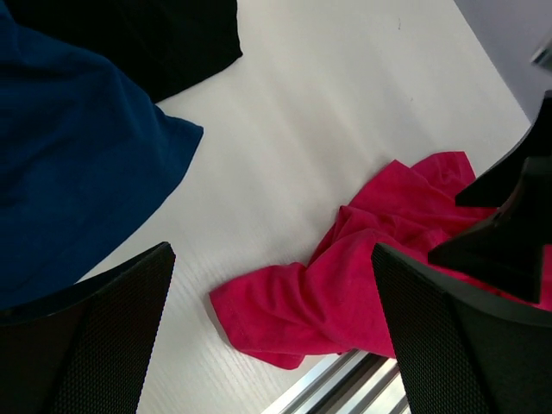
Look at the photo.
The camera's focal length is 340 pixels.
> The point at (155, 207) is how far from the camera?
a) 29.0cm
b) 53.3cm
a
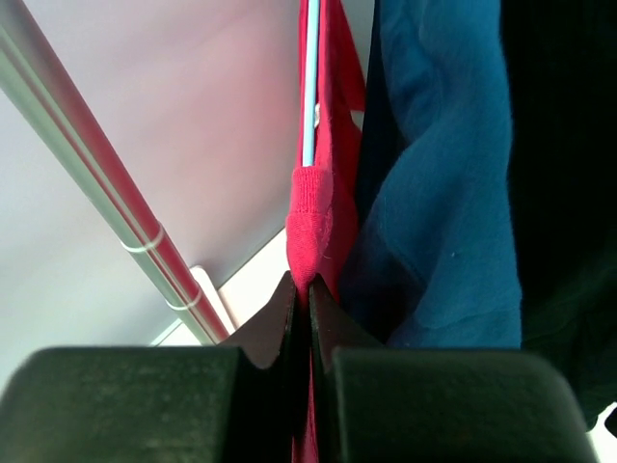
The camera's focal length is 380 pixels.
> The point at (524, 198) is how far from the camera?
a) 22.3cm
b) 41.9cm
a
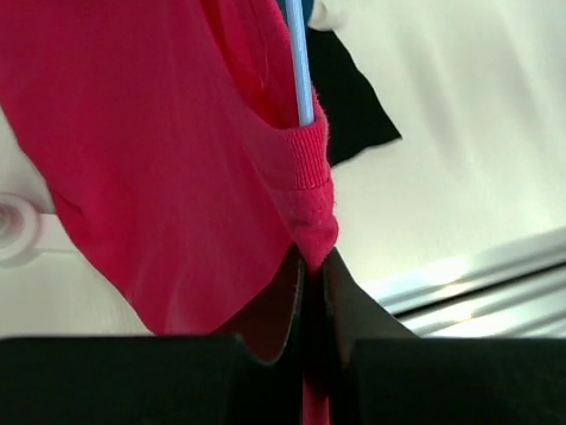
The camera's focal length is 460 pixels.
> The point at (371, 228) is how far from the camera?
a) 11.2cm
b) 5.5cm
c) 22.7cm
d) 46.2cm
d
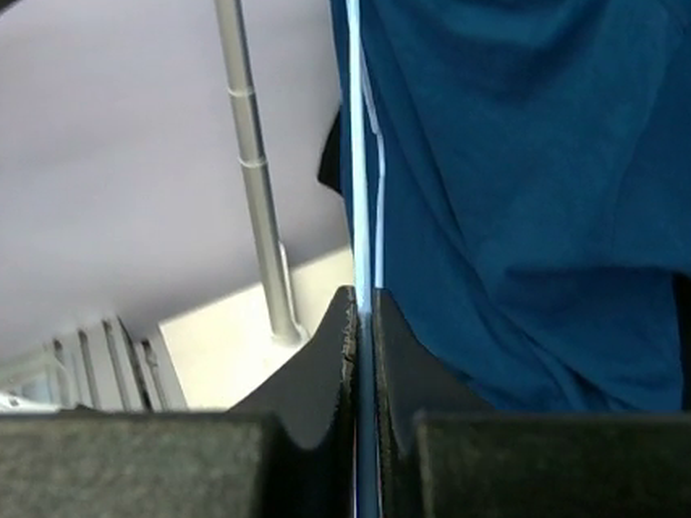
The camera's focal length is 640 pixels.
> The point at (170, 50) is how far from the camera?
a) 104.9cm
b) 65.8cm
b
